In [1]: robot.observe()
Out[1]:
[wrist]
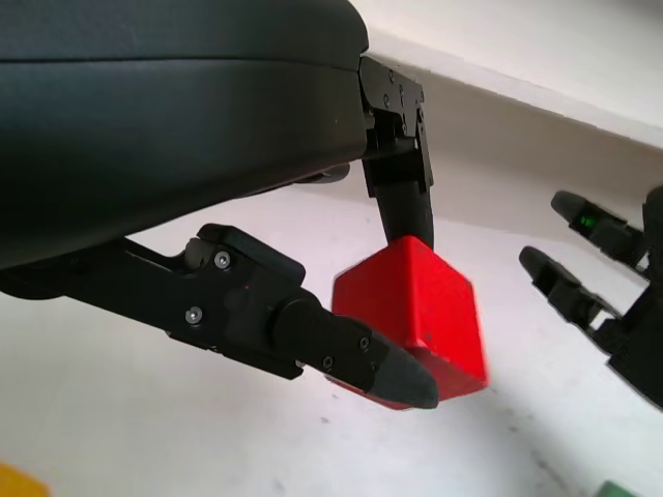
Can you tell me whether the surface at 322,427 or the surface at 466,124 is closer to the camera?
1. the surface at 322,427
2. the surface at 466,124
1
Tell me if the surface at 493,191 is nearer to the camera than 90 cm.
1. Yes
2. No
1
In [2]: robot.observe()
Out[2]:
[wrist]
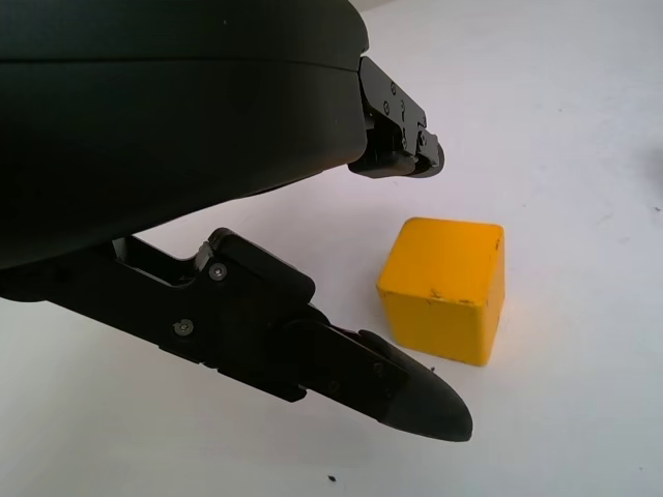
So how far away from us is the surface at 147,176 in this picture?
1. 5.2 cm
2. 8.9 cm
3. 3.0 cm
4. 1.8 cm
1
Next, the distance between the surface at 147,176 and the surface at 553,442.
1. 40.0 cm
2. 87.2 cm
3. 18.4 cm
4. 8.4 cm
3
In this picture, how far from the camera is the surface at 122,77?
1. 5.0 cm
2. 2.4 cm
1
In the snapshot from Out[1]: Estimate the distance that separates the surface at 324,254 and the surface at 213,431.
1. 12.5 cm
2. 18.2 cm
2
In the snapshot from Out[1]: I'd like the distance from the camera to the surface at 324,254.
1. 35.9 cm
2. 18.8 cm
1
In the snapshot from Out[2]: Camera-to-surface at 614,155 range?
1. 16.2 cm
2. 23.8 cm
2
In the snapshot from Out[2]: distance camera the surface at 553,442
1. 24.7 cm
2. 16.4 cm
2
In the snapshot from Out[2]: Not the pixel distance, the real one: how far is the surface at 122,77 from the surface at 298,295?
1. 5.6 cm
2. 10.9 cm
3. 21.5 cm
1
